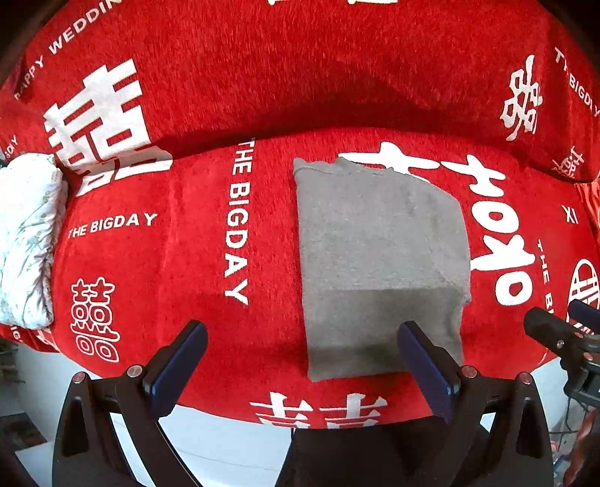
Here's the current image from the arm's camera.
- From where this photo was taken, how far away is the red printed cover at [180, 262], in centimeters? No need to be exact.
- 34 cm
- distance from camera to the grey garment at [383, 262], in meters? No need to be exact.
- 0.26 m
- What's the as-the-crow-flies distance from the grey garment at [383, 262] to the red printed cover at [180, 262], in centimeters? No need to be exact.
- 30 cm
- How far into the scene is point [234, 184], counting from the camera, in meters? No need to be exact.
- 0.37 m
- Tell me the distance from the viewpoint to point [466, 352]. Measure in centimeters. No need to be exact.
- 26 cm
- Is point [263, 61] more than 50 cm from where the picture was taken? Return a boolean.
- False
